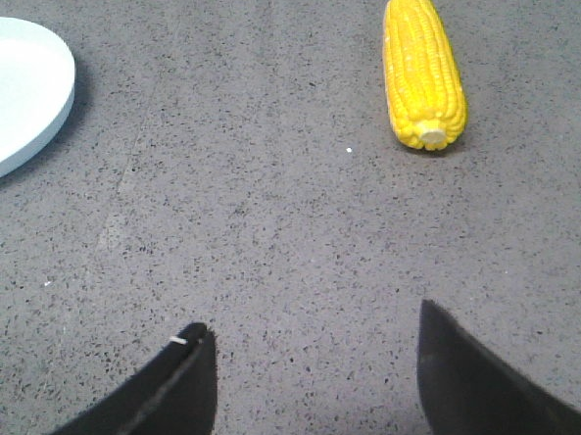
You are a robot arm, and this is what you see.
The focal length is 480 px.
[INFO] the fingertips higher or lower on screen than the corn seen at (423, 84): lower
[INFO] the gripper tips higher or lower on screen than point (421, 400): higher
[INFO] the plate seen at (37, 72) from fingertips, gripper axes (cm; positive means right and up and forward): [-21.9, +4.7, +30.0]
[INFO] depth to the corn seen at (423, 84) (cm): 32.4
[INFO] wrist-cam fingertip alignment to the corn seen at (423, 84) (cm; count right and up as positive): [+7.1, +4.4]
